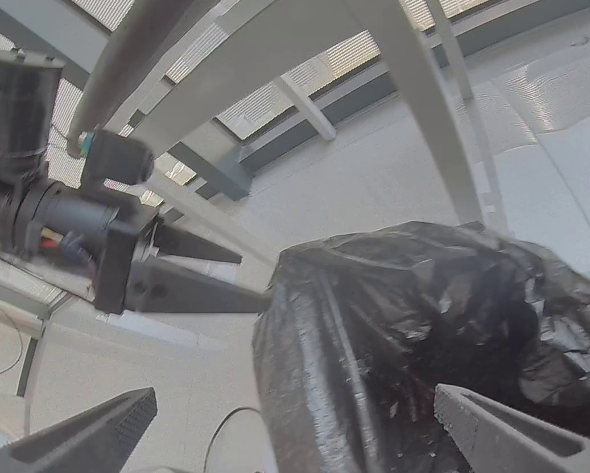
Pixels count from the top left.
Input: Quick one: depth of the spot at pixel (310, 186) in inches? Number only.
Output: 26.9
Input: In this image, which is closer: the spot at pixel (101, 115) or the spot at pixel (193, 325)?
Output: spot at pixel (101, 115)
Input: How far off is the spot at pixel (232, 343) from whoever took this picture in inches? Number only.
Output: 23.7
Input: Find the distance between the spot at pixel (80, 48) and the camera. [inches] Number only.
Output: 19.5
Input: I'm trying to tell which is farther from the camera, the spot at pixel (312, 20) or the spot at pixel (361, 63).
Output: spot at pixel (361, 63)
Input: how far is the spot at pixel (80, 48) from the spot at pixel (232, 343) in real life
[inches] Number only.
Output: 29.1
